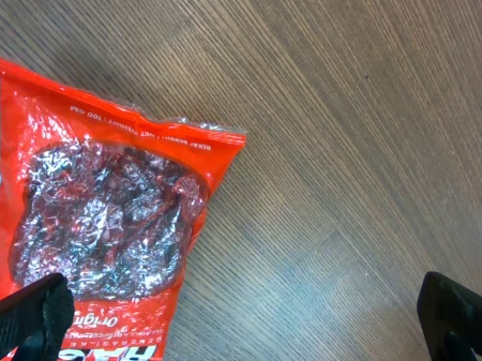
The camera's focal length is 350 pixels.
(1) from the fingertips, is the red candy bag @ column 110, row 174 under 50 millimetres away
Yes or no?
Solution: No.
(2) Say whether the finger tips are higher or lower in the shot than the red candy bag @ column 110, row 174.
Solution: Lower.
